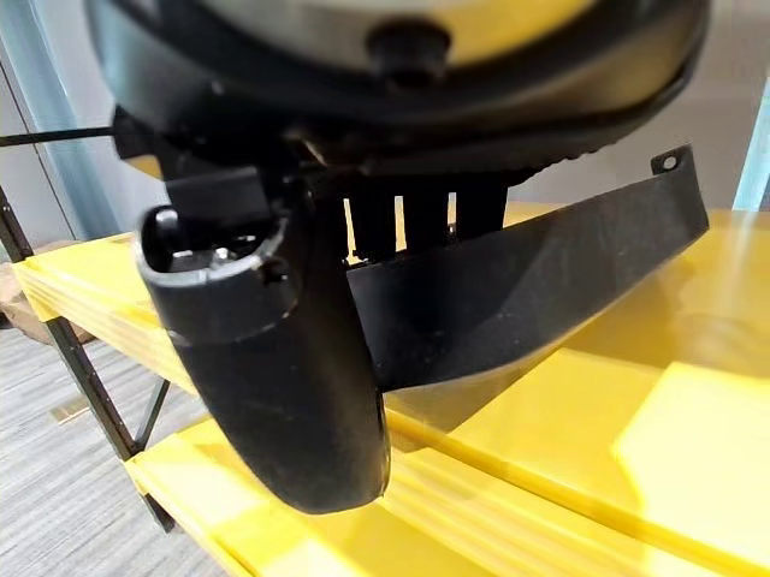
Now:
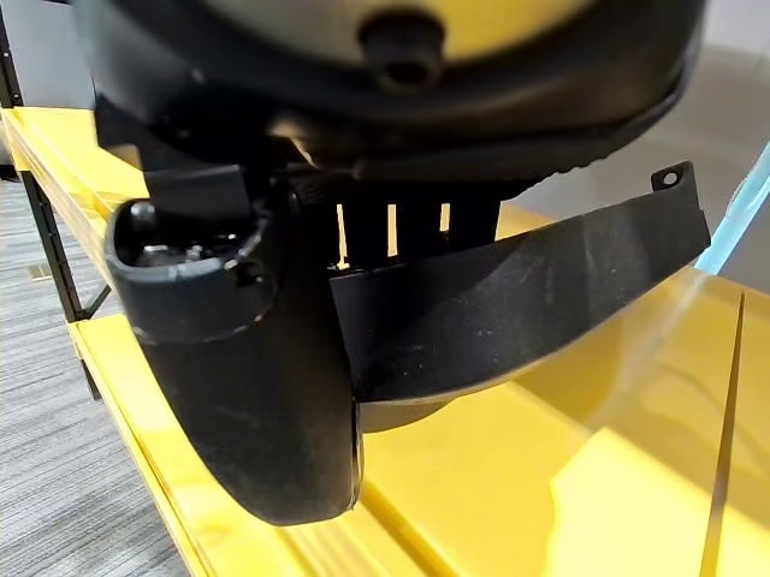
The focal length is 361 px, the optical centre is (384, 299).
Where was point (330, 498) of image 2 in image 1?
on the gripper
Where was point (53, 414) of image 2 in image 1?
[129, 562]
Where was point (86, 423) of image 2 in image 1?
[167, 562]
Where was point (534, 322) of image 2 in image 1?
moved
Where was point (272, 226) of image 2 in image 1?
on the gripper
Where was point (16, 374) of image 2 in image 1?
[76, 530]
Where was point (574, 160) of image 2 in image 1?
on the gripper
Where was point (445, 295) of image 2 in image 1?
moved
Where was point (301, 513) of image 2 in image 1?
on the gripper
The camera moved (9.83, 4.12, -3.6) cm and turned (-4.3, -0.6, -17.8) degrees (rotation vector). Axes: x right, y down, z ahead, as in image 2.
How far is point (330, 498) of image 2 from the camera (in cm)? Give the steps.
Same point in image 1: it moves with the camera, so can't triangulate
Estimated depth: about 8.4 cm
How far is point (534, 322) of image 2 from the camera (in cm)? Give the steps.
Same point in image 1: it moved, so can't triangulate
Estimated depth: about 9.1 cm
